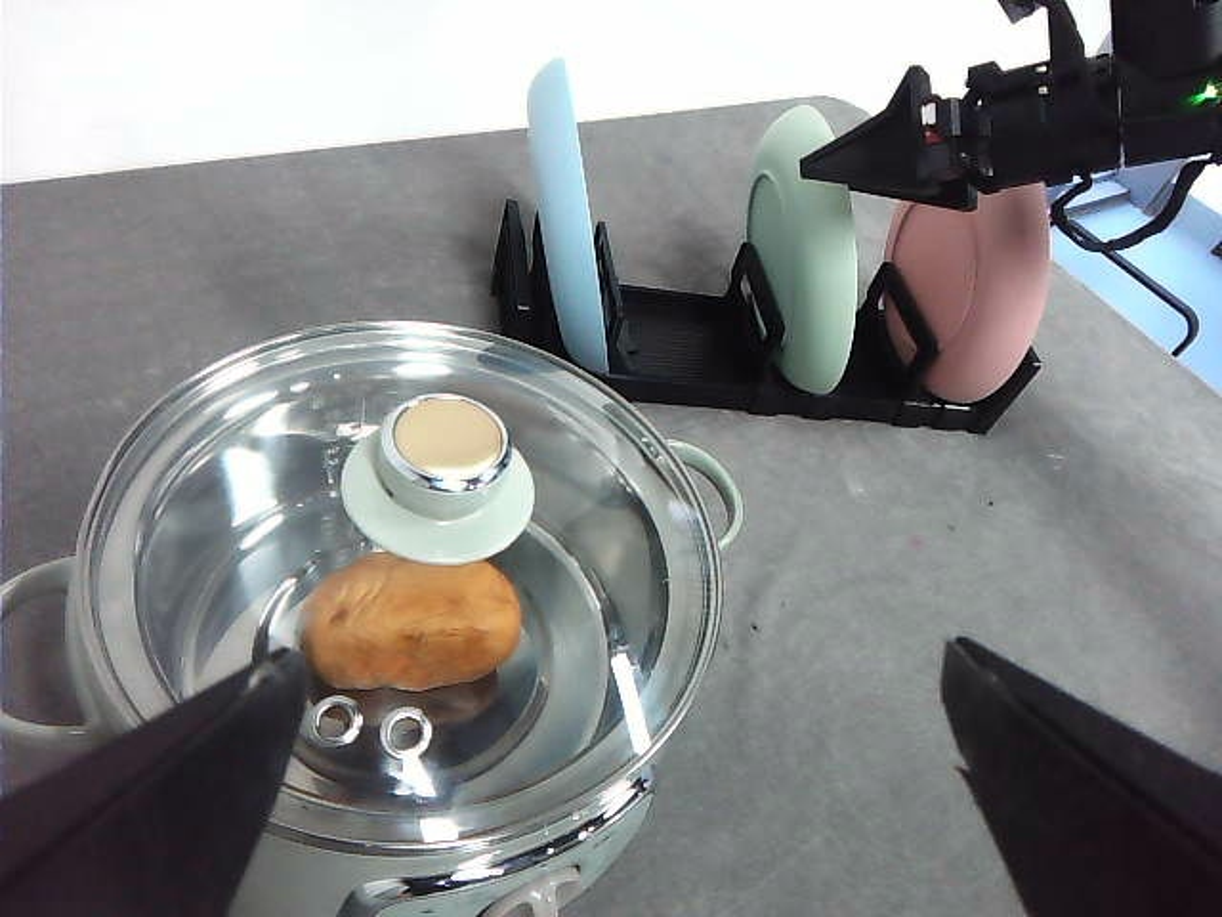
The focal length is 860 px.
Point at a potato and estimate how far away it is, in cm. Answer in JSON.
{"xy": [392, 621], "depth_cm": 36.4}
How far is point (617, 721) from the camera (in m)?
0.33
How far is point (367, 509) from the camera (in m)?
0.31
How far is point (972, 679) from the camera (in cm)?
11.4
